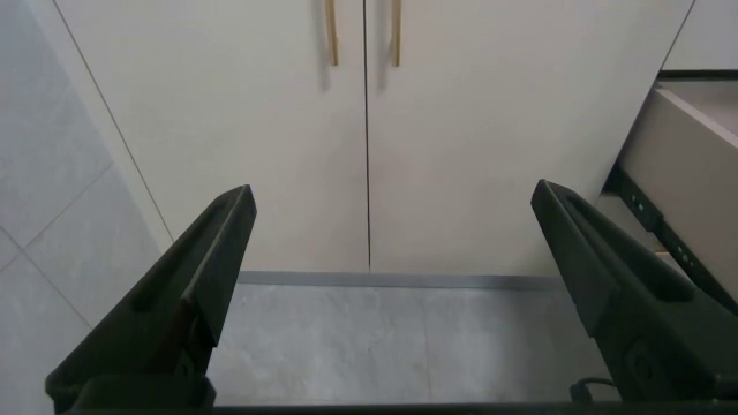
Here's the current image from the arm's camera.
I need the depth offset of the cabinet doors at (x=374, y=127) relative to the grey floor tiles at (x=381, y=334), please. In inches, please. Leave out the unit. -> -8.9
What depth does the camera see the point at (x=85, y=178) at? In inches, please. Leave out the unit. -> 22.6
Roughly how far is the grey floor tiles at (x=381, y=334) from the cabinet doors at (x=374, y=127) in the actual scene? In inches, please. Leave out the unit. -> 17.7
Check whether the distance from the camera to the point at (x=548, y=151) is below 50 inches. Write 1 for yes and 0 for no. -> 1
